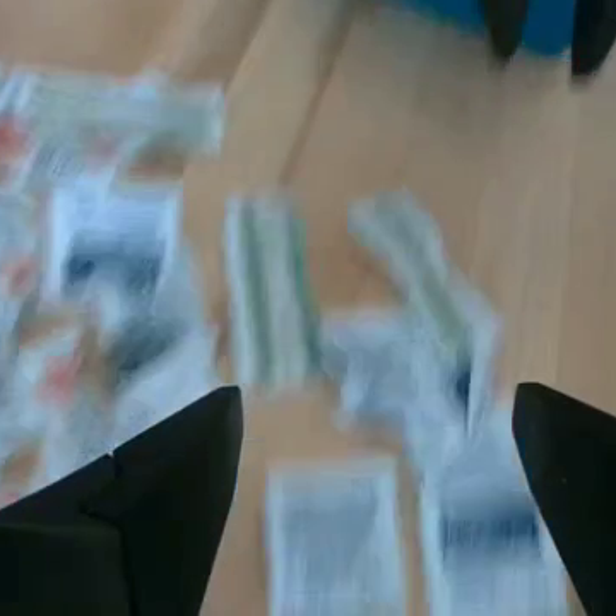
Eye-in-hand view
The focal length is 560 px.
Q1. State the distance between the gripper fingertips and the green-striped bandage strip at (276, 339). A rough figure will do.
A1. About 12 cm

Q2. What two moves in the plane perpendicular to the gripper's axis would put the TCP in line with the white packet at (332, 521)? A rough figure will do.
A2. 1 cm left, 9 cm down

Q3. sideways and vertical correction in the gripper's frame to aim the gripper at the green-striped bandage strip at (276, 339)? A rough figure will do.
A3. 3 cm left, 4 cm down

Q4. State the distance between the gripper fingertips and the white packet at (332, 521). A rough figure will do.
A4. About 11 cm

